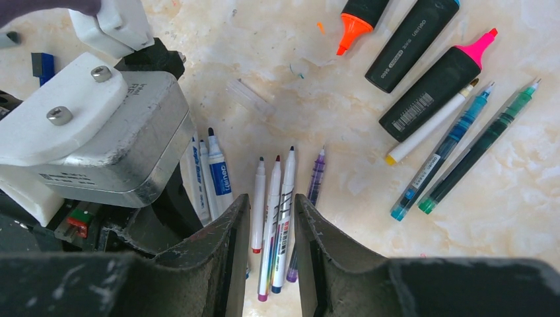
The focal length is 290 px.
How far away along the pointing direction is the pink cap at <475, 49> from the gripper fingertips, in cm? Round it. 11
Determine whether the orange cap at <356, 26> is within 6 centimeters of the end-effector fingertips. Return a boolean. False
Are the gripper and the purple pen aligned to within 5.1 centimeters? Return a boolean. False
What's the sideways correction so the jaws line up with the pink cap at <475, 49>, in cm? Round it. Count right as positive. 14
